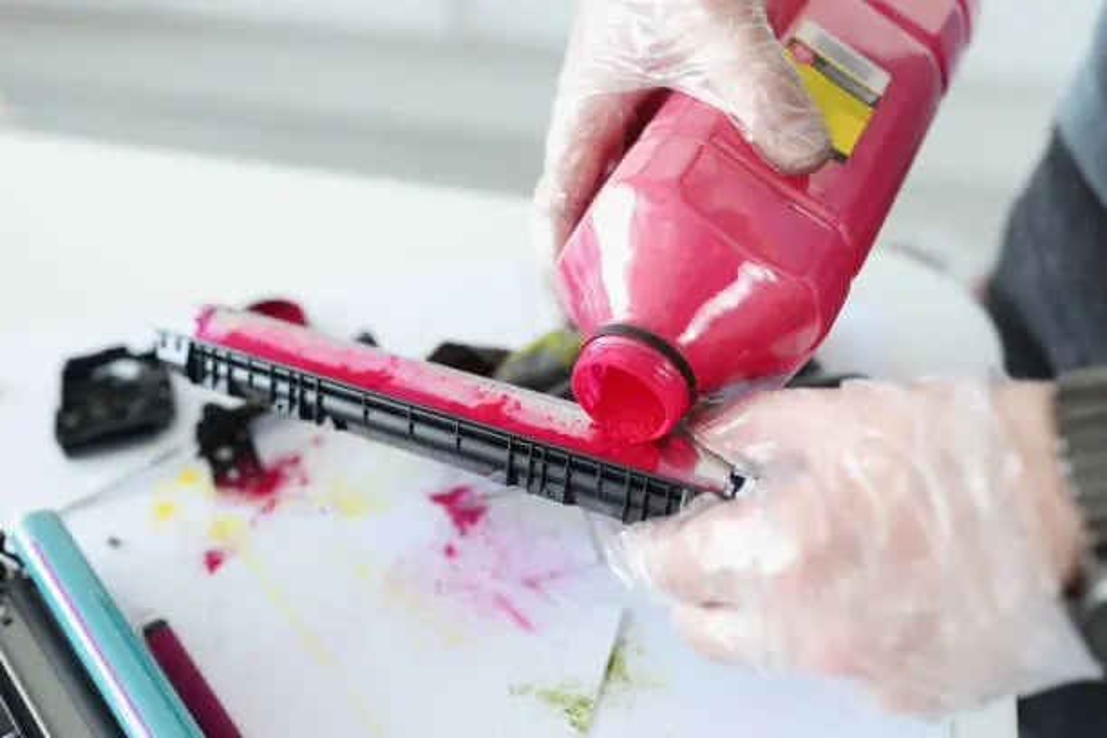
### What distance separates the black plastic component at x=429, y=435 from the transparent plastic glove at x=883, y=543?
7.5in

### Find the true width of the transparent plastic glove at x=883, y=543.
4.2in

### Of the black plastic component at x=429, y=435 and the transparent plastic glove at x=883, y=543, which lies nearer to the camera?
the transparent plastic glove

